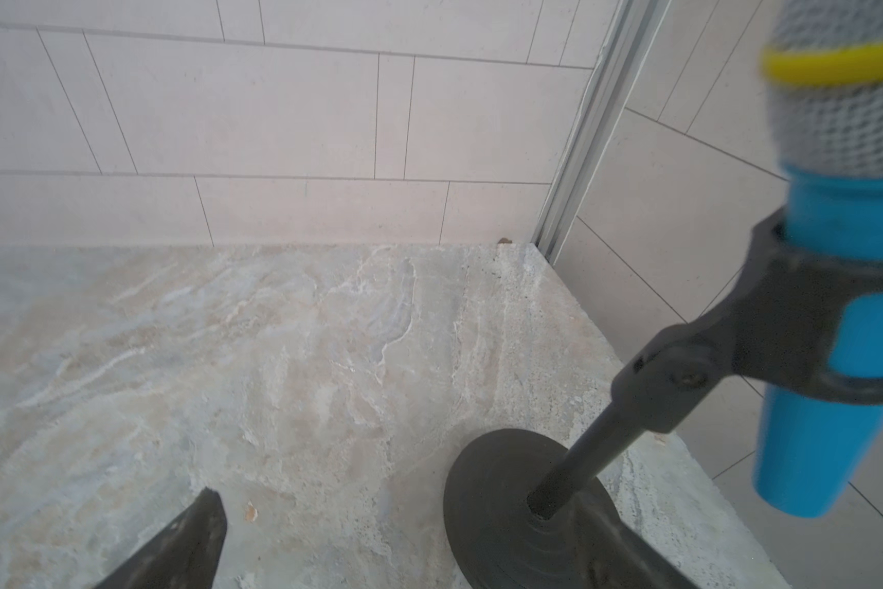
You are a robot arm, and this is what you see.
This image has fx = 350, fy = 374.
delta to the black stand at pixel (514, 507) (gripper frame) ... right by 3 inches; down by 5 inches; forward by 3 inches
